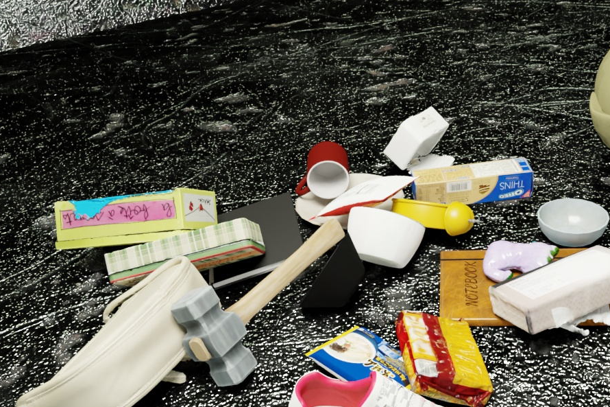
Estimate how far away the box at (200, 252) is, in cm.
90.6
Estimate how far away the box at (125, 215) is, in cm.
99.4
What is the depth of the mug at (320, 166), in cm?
111.0
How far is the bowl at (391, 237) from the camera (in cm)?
92.7
